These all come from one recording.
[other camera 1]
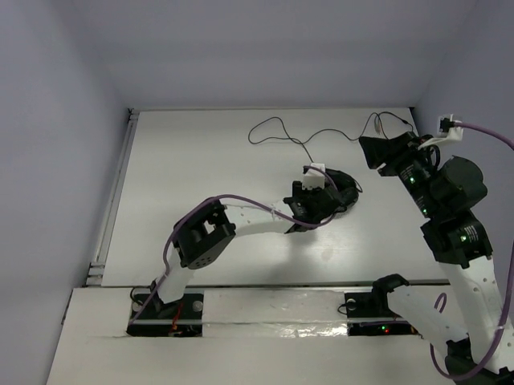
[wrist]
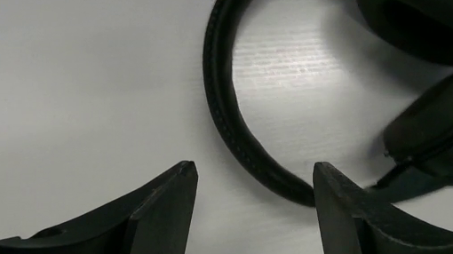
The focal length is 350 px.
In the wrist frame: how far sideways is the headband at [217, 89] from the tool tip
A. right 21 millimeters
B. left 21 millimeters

B. left 21 millimeters

